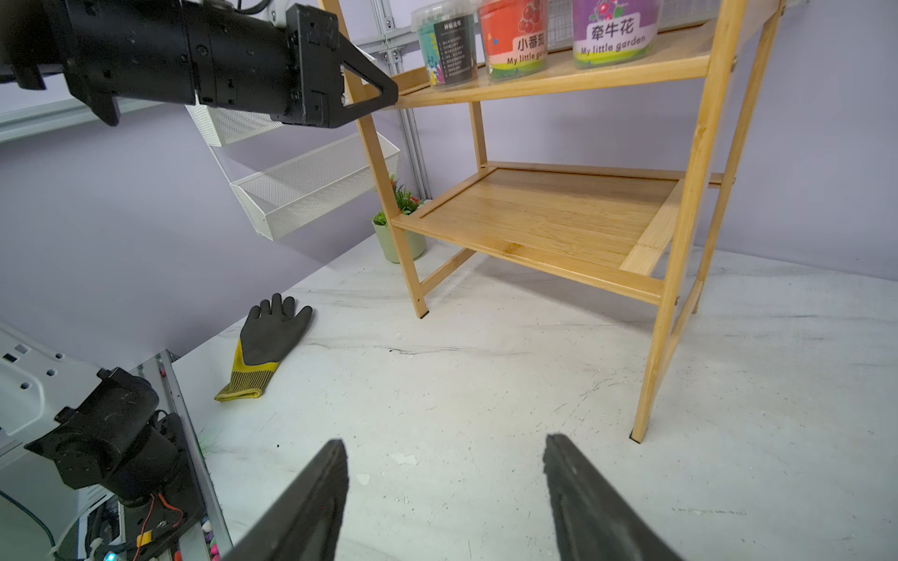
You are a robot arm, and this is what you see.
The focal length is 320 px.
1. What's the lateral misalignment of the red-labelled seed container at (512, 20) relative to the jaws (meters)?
right by 0.052 meters
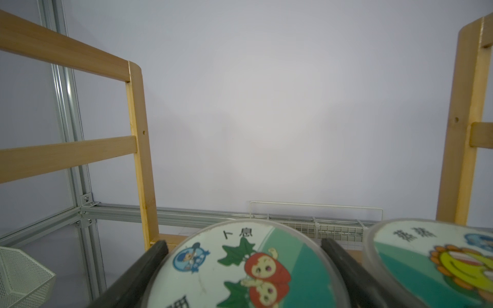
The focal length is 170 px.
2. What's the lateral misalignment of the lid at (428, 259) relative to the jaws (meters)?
right by 0.083 meters
